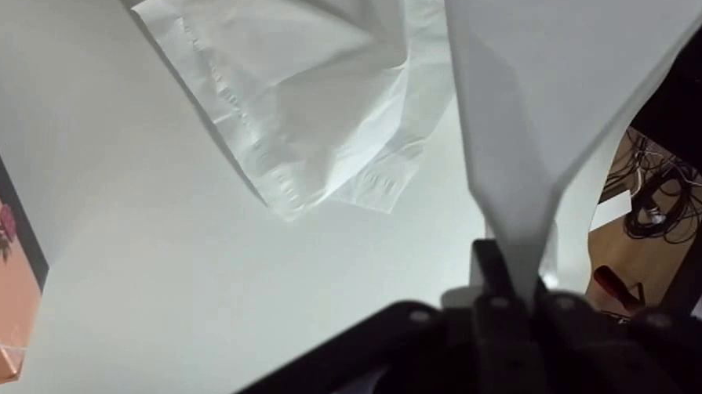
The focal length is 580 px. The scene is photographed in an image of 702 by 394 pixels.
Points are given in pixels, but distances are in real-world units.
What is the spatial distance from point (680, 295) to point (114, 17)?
0.636 m

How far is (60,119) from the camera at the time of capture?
43.0cm

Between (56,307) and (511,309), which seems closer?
(511,309)

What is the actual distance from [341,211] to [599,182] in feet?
0.931

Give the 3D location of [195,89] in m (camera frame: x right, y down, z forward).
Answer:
(-0.109, -0.076, 0.423)

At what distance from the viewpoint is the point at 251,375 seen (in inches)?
23.98

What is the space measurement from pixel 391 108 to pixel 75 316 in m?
0.327

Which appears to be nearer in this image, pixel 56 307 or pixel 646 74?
pixel 646 74

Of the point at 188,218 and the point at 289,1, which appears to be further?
the point at 188,218

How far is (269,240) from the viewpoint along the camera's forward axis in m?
0.527

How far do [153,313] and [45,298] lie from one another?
0.281 ft

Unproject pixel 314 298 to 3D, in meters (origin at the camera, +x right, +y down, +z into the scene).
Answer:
(-0.035, 0.102, 0.576)

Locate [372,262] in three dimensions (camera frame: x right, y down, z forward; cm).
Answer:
(2.2, 6.6, 57.1)

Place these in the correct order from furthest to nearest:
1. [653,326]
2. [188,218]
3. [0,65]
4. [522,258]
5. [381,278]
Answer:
[381,278] > [188,218] > [0,65] > [522,258] > [653,326]

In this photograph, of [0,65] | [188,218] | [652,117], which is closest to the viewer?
[0,65]

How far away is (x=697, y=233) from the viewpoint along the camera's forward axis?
0.616 m

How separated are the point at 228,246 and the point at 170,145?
10.7cm

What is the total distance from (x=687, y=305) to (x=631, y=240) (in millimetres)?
1379

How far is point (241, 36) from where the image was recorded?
16.36 inches

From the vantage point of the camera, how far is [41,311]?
1.665ft

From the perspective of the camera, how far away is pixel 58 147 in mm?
440

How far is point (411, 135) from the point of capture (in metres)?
0.505

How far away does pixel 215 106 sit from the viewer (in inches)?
17.02
